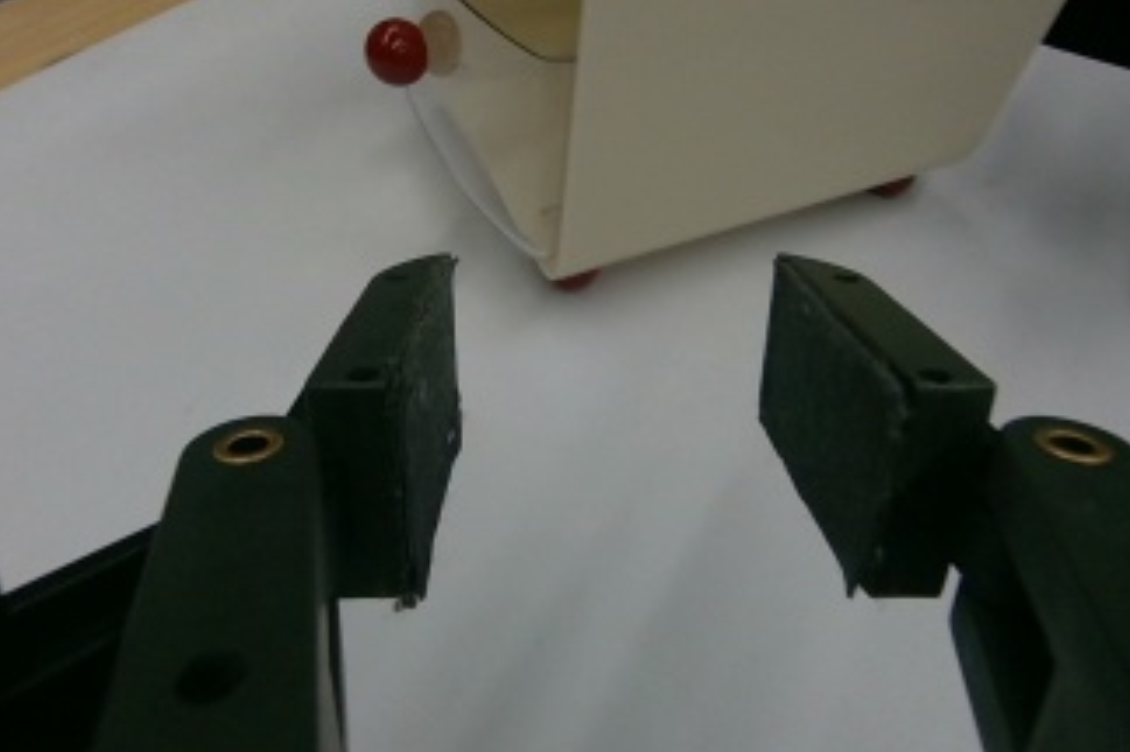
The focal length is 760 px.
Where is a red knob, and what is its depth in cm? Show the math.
Location: (397, 57)
Opposite edges: (395, 19), (395, 82)
Size in the image = 82 - 19 = 63 px
Real size ~ 1.7 cm
Distance from the camera = focal length * real size / size in the image = 760 * 1.7 / 63 = 20.5 cm
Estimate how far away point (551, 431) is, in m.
0.199
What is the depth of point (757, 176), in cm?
22.2
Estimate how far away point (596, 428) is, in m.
0.201
